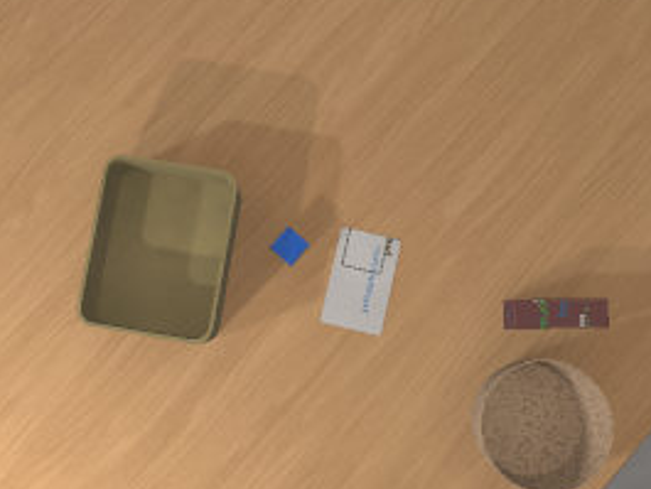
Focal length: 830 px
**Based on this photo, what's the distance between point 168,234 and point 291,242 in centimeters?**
approx. 11.1 cm

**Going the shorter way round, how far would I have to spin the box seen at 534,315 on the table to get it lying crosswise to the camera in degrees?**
approx. 1 degree

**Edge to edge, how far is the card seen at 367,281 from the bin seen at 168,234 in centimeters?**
approx. 8.6 cm

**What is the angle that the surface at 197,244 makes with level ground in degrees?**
approx. 0 degrees

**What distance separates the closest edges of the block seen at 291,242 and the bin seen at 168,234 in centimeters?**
approx. 3.3 cm

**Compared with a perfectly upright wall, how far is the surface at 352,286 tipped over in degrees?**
approx. 90 degrees

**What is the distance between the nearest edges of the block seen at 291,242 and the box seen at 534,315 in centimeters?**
approx. 17.6 cm

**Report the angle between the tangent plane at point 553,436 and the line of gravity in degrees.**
approx. 90 degrees

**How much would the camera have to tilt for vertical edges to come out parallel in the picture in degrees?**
approx. 84 degrees

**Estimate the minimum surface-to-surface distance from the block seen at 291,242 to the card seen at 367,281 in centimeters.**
approx. 2.4 cm

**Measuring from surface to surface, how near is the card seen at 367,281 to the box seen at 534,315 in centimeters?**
approx. 9.8 cm

